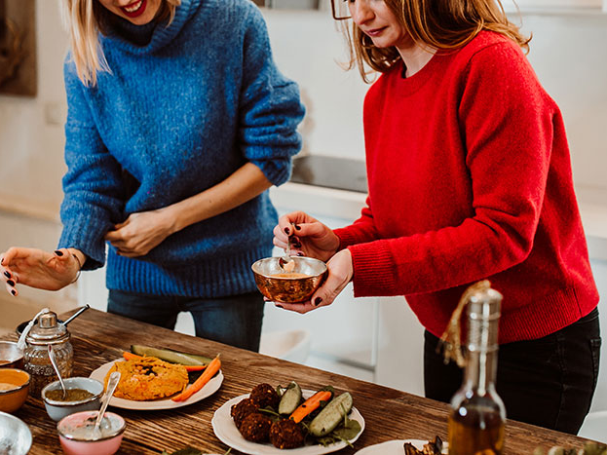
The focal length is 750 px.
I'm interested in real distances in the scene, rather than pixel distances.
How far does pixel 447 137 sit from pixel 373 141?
0.26m

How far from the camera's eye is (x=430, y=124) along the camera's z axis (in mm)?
1332

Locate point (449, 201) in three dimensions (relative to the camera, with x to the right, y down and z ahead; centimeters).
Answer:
(26, -5, 133)

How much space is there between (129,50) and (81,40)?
10 cm

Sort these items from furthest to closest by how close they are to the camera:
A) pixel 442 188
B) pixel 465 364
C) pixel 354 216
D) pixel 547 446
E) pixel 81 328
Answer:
pixel 354 216 → pixel 81 328 → pixel 442 188 → pixel 547 446 → pixel 465 364

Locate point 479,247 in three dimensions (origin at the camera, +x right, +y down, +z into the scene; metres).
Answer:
(0.29, 0.03, 1.23)

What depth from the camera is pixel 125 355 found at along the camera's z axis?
140 cm

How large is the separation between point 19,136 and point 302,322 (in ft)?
5.75

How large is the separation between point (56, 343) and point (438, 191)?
0.71 meters

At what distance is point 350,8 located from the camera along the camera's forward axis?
1.33 metres

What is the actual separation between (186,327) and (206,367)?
4.70 ft

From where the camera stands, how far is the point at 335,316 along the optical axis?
254cm

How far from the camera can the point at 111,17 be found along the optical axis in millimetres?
1679

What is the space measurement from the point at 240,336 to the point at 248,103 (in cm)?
54

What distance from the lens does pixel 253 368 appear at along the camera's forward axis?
1393mm

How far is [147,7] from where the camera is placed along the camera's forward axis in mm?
1597

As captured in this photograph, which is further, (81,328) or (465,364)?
(81,328)

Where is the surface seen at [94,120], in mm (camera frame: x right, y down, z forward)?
(-483, -247, 1717)

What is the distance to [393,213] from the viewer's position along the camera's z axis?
145 cm

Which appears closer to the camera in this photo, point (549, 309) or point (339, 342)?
point (549, 309)

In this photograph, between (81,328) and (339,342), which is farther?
(339,342)

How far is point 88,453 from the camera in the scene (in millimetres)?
1049

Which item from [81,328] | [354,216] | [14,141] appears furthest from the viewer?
[14,141]
